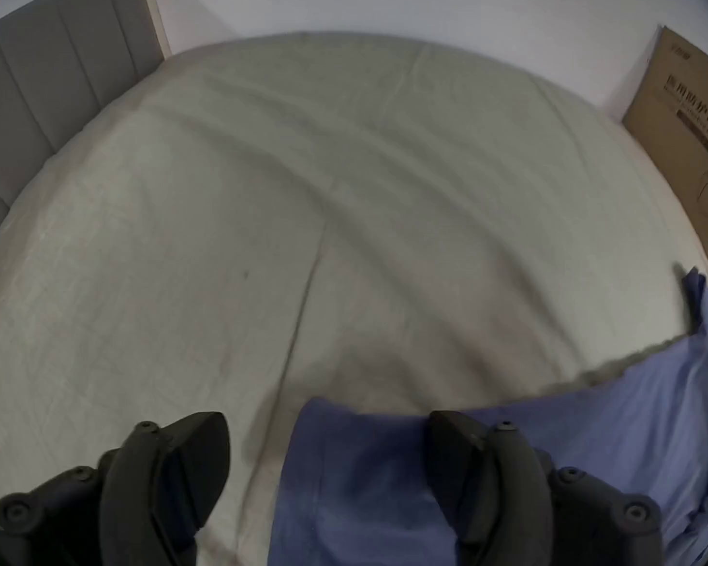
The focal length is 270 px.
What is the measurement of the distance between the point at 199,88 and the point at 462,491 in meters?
0.502

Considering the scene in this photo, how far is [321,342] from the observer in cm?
13.2

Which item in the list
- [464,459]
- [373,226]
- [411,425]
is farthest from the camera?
[373,226]

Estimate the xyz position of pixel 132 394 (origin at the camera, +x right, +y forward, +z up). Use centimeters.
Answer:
(-11.9, 10.8, -6.1)

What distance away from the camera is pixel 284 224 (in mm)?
166

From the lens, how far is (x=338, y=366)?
12.7 cm

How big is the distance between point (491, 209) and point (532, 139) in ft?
0.595

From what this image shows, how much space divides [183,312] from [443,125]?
0.926ft

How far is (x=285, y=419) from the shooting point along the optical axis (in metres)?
0.112

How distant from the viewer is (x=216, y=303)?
138 millimetres

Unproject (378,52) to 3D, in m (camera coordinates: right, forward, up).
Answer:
(0.058, 0.391, 0.426)

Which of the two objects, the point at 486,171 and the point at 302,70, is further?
the point at 302,70

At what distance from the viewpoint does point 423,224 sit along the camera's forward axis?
0.173 metres

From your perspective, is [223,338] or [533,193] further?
[533,193]

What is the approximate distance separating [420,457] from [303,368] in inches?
2.79

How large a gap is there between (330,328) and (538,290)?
0.136m

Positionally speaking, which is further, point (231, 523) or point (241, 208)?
point (241, 208)

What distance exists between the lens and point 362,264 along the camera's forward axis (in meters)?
0.155

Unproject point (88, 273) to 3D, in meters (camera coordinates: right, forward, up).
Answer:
(-0.199, 0.141, 0.010)

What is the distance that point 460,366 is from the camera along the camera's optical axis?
0.426ft

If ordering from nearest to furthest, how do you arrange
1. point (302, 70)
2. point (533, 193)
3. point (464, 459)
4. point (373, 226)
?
1. point (464, 459)
2. point (373, 226)
3. point (533, 193)
4. point (302, 70)

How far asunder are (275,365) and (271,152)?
0.564 ft

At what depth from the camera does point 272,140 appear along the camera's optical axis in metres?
0.213
